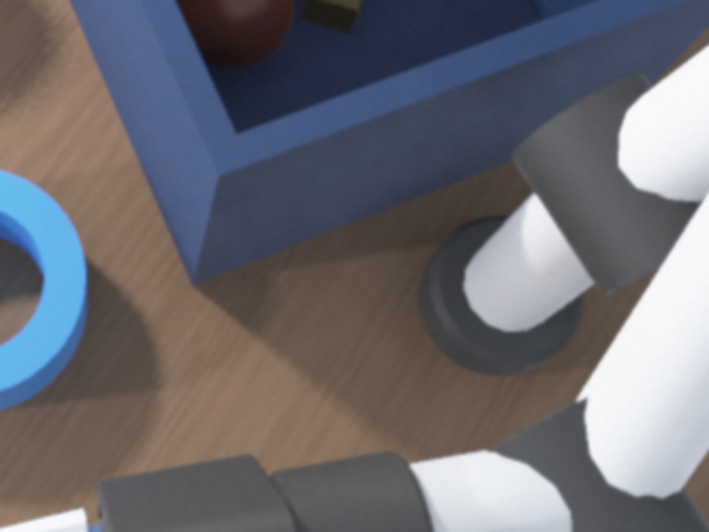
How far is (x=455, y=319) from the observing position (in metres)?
0.67

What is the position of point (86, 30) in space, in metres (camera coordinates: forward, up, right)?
(0.699, 0.129, -0.147)

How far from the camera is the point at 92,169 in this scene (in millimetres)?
691

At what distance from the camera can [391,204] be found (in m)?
0.71

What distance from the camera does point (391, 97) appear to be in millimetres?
547

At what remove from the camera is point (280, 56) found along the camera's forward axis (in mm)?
727

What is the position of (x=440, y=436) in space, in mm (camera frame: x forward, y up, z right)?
(686, -87, 43)

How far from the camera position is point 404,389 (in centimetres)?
68.9

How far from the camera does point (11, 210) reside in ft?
2.06

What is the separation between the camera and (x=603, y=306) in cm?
72.2

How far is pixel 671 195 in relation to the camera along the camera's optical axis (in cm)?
50.1

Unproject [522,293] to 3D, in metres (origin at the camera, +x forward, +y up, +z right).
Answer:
(0.616, -0.012, 0.076)
